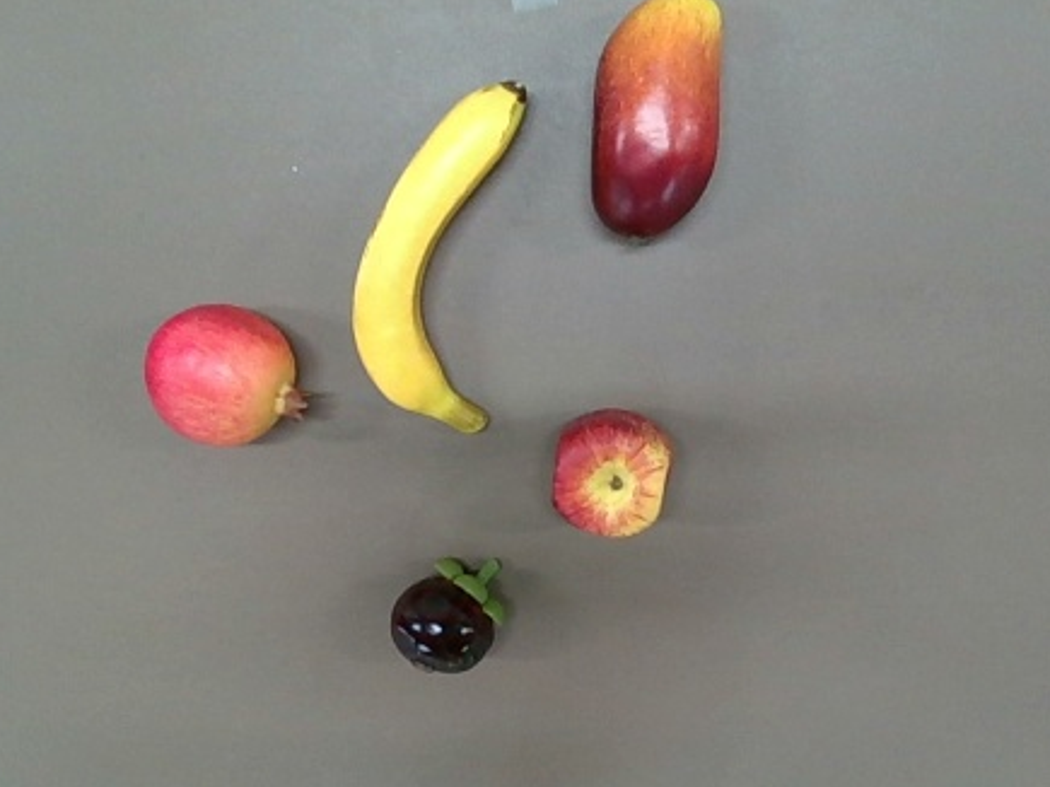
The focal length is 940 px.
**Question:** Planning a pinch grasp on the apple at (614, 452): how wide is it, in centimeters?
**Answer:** 6.0

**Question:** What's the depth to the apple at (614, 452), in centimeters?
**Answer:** 50.4

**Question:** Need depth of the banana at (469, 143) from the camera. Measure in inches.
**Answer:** 18.9

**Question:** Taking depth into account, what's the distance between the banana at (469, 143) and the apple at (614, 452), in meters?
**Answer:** 0.178

